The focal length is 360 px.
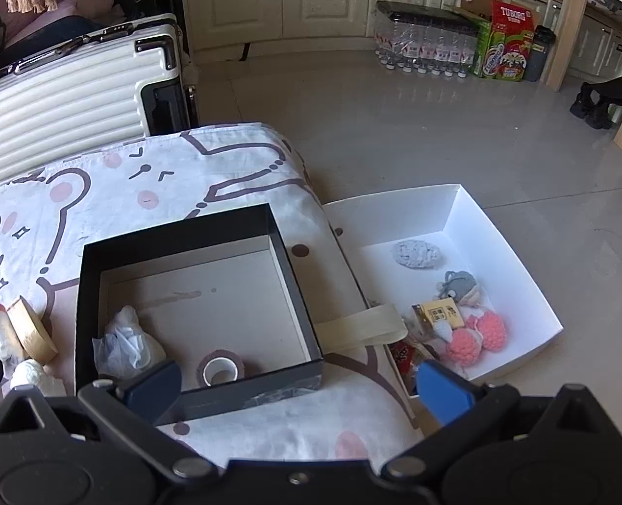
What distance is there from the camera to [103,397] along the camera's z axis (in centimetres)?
7.2

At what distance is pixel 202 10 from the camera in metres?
1.103

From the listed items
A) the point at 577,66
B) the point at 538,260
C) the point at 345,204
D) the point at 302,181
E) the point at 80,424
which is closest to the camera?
the point at 80,424

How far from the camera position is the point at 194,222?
0.356 m

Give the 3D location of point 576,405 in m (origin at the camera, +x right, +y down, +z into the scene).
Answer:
(0.066, 0.036, 0.066)

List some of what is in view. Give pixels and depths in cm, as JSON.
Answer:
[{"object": "white tray", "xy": [481, 259], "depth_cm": 58.0}]

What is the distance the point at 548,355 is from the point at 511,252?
20.6cm

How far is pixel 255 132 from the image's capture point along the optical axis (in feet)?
1.917

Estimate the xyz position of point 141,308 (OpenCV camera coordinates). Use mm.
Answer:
(-181, 58, 358)

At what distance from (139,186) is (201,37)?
40.16 inches

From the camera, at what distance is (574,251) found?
692 mm

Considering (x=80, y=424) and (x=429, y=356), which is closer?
(x=80, y=424)

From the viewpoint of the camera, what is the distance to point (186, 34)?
45.38 inches

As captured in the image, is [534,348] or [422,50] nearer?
[534,348]

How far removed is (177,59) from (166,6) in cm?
87.8

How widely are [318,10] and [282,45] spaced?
212 millimetres

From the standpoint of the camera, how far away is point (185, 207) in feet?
1.524

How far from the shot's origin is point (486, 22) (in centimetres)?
114.4
